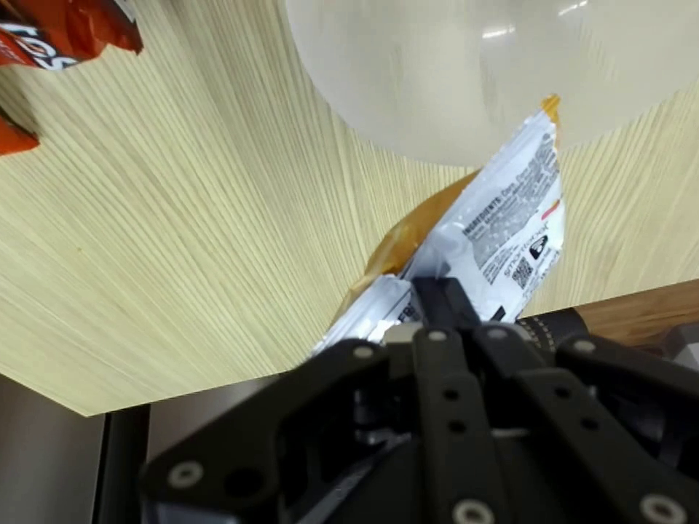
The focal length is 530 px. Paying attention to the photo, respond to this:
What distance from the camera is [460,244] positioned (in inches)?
6.59

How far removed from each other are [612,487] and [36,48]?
0.251 m

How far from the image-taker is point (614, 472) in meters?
0.077

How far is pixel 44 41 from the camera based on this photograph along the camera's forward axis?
0.213m

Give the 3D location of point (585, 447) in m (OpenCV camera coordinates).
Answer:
(0.036, 0.029, 0.083)

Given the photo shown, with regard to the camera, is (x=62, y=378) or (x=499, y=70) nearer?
(x=499, y=70)

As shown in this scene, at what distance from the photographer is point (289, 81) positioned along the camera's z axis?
31.5 cm

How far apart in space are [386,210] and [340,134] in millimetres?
91

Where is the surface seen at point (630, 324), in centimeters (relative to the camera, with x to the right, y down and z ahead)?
(125.8, 27.8, 240.9)

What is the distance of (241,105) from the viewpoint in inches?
12.72

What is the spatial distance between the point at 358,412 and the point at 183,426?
66.56 inches

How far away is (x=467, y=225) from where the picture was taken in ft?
0.542

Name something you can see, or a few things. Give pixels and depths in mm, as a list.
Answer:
- bowl [451,94]: 266 mm

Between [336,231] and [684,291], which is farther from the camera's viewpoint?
[684,291]

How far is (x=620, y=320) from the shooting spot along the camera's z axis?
236.5 centimetres

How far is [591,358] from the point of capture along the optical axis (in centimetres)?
11.7

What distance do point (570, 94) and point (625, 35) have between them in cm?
3.4

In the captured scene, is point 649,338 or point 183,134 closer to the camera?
point 183,134
